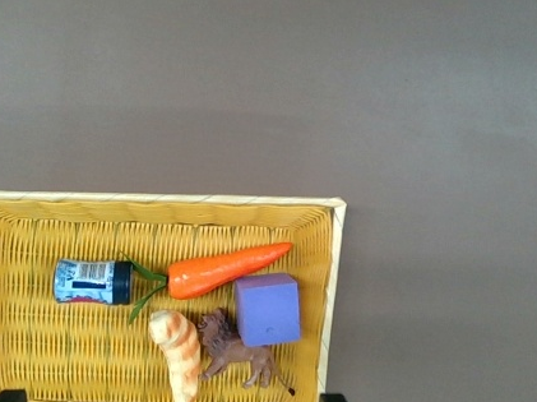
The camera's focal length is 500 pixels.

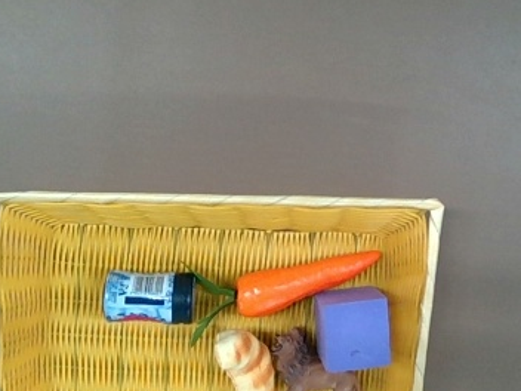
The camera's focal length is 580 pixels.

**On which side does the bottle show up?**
left

